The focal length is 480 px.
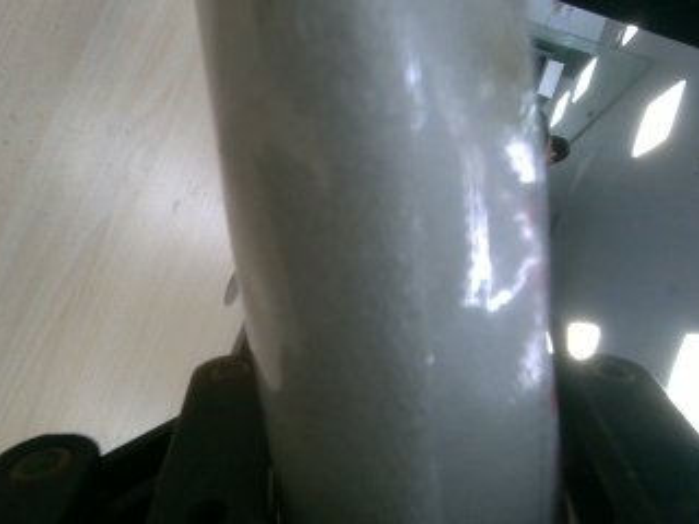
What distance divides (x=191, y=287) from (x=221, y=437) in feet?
1.340

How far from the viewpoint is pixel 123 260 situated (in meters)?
0.320

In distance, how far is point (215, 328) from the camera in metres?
0.565

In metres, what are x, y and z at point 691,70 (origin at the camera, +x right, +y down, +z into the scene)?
(1.482, -0.829, 2.044)

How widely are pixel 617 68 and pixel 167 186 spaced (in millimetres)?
2836

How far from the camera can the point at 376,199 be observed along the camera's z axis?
0.056 metres

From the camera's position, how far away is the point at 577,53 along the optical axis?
2.669 meters

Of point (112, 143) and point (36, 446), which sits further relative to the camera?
point (112, 143)

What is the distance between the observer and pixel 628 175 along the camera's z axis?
2182 mm

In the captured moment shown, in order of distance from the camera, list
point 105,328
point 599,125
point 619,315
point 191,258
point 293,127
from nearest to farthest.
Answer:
point 293,127 → point 105,328 → point 191,258 → point 619,315 → point 599,125

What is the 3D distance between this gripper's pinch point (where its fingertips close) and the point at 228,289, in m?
0.470

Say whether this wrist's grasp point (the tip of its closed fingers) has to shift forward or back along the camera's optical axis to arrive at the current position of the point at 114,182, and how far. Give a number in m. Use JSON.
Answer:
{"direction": "forward", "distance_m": 0.166}

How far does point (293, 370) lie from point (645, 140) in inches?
101.10

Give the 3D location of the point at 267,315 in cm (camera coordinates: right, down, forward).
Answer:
(-1.1, 0.7, 6.3)

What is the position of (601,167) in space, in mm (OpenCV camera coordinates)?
(1265, -477, 2372)

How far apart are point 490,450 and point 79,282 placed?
284 millimetres

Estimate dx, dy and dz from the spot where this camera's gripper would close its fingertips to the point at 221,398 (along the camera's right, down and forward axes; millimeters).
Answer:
(-28, 14, -40)

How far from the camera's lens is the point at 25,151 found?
0.208m

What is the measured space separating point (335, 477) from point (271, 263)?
28 millimetres

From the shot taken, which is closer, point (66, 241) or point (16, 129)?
point (16, 129)

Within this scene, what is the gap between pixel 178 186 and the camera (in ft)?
1.161

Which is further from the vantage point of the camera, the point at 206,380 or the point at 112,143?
the point at 112,143

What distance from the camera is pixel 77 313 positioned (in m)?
0.292

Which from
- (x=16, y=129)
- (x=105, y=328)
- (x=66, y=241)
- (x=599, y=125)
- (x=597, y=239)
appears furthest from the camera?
(x=599, y=125)

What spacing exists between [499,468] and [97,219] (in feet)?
0.907

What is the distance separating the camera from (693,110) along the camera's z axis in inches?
77.12

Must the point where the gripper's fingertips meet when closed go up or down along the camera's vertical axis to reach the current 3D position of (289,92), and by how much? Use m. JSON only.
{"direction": "up", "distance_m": 0.026}
